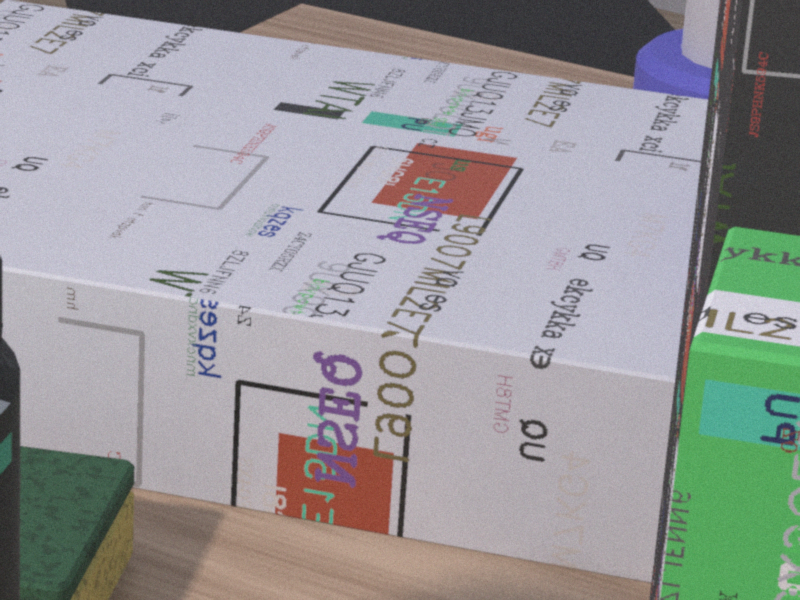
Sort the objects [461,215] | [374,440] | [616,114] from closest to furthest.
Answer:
[374,440], [461,215], [616,114]

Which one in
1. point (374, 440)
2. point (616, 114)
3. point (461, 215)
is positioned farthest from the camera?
point (616, 114)

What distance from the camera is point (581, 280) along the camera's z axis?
601mm

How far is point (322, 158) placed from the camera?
2.183 feet

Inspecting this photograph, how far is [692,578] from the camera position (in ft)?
0.920

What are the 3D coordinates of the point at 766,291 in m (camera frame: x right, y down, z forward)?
(0.041, -0.001, 0.284)

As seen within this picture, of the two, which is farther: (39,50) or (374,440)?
(39,50)

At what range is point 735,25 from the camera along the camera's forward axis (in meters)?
0.361

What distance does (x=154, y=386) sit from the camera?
58.9 centimetres

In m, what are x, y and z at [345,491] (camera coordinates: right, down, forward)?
(-0.013, 0.045, 0.586)

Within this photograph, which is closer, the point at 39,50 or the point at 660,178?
the point at 660,178

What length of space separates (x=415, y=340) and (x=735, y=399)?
0.297m

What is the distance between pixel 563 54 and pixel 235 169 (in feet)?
3.740

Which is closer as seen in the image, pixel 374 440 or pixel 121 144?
pixel 374 440

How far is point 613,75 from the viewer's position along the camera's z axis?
90.9 centimetres

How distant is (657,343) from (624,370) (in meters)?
0.017

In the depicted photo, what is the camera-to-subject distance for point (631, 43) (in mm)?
1807

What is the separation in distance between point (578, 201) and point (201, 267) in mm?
109

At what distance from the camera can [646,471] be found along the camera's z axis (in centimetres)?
56.4

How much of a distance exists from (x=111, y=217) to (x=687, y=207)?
0.148 meters

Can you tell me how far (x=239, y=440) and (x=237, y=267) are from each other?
0.135 feet

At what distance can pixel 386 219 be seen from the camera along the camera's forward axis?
62.9cm

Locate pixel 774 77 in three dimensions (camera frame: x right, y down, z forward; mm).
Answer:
(53, -31, 353)
